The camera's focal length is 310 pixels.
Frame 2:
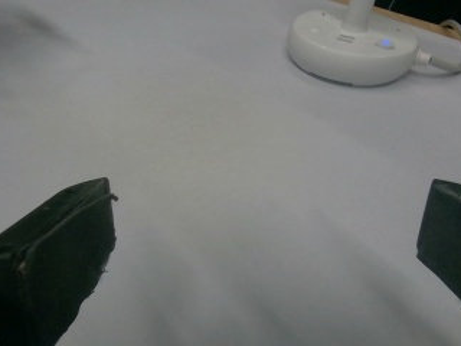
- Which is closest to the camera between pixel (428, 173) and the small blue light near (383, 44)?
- pixel (428, 173)
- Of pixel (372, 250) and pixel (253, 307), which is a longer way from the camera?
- pixel (372, 250)
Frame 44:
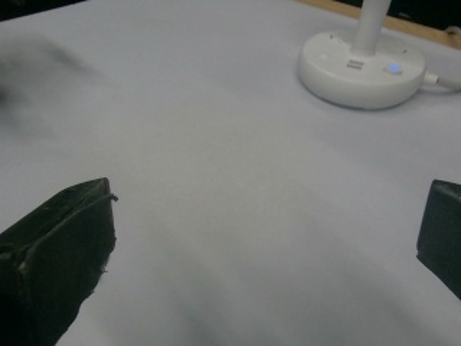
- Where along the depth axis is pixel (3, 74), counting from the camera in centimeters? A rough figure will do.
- roughly 34 centimeters
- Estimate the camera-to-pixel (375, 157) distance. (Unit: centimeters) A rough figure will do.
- roughly 24 centimeters
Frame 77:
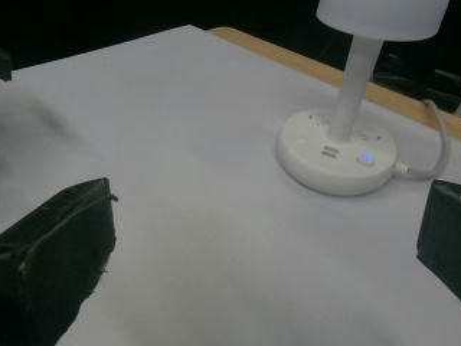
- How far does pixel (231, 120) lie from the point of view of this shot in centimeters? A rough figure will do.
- roughly 39 centimeters
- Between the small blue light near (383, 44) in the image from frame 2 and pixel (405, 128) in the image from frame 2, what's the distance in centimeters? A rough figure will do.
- roughly 8 centimeters
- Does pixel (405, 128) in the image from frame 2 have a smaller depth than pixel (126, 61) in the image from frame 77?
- yes
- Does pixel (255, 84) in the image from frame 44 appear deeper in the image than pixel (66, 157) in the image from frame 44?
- yes
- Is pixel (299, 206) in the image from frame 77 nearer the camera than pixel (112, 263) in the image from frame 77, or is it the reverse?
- pixel (112, 263) in the image from frame 77
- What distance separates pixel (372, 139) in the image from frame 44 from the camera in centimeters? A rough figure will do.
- roughly 26 centimeters
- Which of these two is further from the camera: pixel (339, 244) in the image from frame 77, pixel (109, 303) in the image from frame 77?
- pixel (339, 244) in the image from frame 77
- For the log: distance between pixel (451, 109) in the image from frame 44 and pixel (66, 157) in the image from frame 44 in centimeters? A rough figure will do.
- roughly 34 centimeters
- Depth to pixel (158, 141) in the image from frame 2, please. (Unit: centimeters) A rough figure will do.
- roughly 21 centimeters
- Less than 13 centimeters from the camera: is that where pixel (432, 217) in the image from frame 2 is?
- yes
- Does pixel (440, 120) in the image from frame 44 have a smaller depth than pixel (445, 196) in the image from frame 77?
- no
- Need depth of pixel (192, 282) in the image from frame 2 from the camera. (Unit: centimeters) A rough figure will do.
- roughly 14 centimeters
